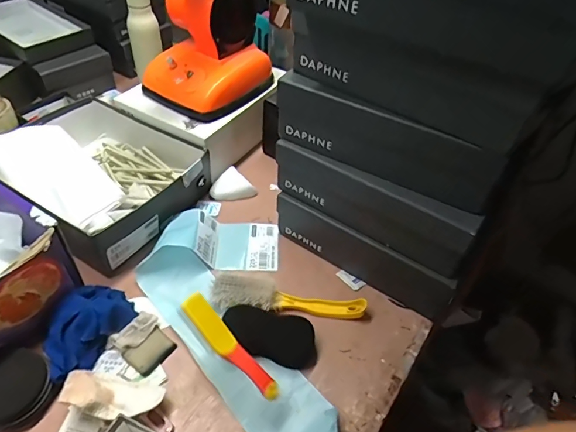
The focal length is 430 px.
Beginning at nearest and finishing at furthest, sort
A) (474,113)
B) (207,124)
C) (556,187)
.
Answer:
(474,113) → (207,124) → (556,187)

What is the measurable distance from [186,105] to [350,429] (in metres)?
0.579

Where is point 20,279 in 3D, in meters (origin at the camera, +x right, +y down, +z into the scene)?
(-0.327, 0.078, 0.524)

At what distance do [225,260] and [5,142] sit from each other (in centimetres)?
41.9

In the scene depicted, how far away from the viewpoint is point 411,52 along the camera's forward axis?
46.9 centimetres

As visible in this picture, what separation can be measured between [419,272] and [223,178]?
0.390 meters

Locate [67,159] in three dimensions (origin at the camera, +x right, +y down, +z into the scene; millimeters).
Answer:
(-369, -95, 717)

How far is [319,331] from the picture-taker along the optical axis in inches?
24.13

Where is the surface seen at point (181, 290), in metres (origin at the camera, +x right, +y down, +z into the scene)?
(-0.165, 0.115, 0.664)

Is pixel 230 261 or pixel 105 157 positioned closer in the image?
pixel 230 261

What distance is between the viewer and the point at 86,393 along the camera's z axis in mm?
496

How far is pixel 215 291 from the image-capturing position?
0.631 m

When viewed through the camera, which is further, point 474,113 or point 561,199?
point 561,199

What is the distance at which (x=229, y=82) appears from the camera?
2.497 ft

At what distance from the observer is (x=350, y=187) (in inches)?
23.37

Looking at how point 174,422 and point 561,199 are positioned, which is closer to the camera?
point 174,422

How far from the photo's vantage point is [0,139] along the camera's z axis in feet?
2.362

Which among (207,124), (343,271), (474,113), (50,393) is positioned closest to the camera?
(474,113)

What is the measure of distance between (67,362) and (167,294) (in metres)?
0.159

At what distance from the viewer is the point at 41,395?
20.67 inches

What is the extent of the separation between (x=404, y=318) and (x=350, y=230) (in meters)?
0.154

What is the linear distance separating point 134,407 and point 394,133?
453mm

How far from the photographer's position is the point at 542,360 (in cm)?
98.4
